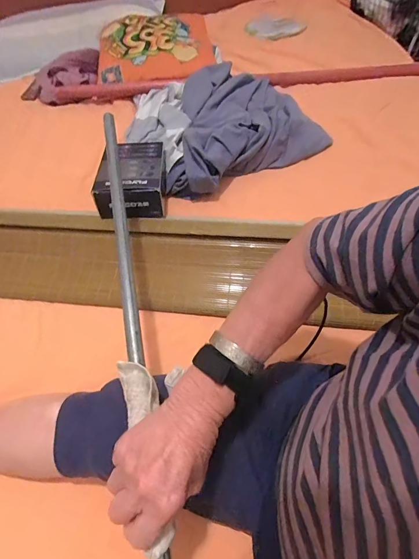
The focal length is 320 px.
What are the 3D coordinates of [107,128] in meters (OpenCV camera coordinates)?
(-0.178, -0.264, 0.564)

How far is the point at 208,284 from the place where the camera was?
1.976 ft

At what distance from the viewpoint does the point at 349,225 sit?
28.9cm

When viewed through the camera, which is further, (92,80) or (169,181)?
(92,80)

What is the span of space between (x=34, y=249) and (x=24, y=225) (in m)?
0.07

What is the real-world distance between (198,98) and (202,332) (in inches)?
25.11

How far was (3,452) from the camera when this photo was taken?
426 mm

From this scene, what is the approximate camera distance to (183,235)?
645 millimetres

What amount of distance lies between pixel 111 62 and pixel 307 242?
1020mm

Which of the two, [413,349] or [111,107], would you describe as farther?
[111,107]

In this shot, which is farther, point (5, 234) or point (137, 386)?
point (5, 234)

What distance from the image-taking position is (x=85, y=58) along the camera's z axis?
3.351 ft

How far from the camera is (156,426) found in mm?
308

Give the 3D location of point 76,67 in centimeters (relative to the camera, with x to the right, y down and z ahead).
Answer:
(-41.9, -66.6, 101.6)

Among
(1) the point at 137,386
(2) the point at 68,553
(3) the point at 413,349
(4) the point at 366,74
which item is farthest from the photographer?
(4) the point at 366,74

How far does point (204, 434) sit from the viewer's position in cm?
30.3

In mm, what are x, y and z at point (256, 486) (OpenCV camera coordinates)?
(53, 234, 366)

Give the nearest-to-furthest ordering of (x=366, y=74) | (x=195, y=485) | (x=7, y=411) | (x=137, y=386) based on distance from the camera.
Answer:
(x=195, y=485) → (x=137, y=386) → (x=7, y=411) → (x=366, y=74)

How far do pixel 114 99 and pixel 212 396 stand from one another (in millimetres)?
994

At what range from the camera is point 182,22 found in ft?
3.41

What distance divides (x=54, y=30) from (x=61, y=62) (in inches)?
10.74

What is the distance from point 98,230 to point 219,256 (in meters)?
0.26

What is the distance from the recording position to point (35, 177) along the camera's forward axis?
70.0cm
